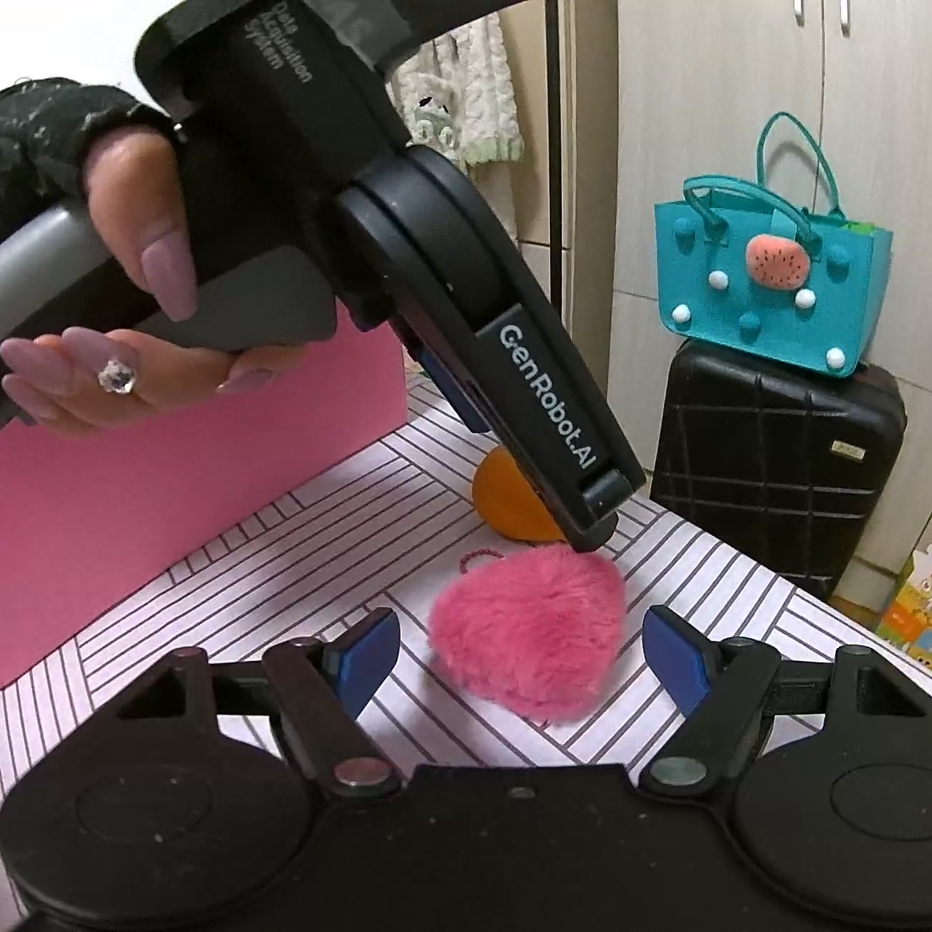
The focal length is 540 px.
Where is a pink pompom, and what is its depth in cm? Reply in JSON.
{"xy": [528, 632], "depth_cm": 15.5}
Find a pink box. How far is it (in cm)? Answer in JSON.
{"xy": [62, 529], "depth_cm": 16.0}
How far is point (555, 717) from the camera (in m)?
0.162
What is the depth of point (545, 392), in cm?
9.3
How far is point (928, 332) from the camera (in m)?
0.613
